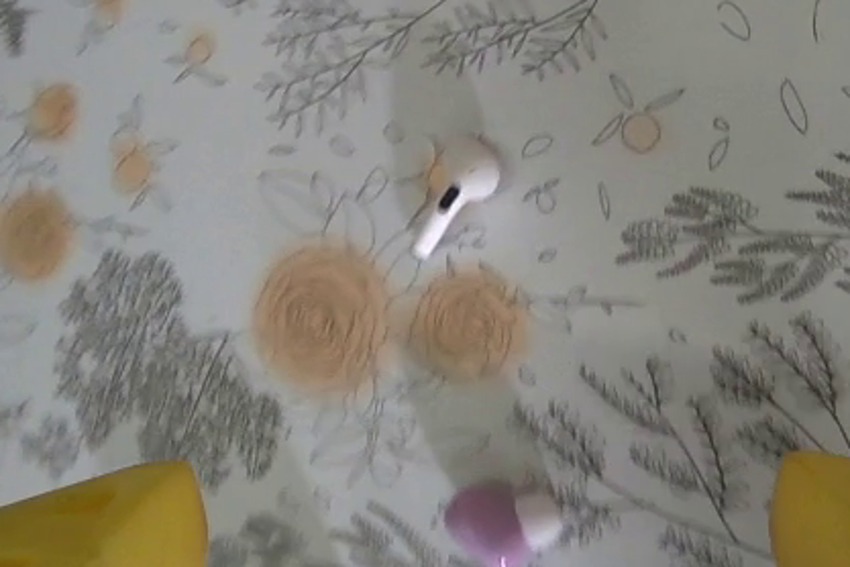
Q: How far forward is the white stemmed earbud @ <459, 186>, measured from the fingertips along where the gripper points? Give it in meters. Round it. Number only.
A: 0.10
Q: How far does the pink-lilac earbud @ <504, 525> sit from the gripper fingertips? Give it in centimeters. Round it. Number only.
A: 10
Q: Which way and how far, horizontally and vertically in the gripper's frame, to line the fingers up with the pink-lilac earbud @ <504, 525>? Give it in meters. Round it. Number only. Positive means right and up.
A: [0.01, -0.07]
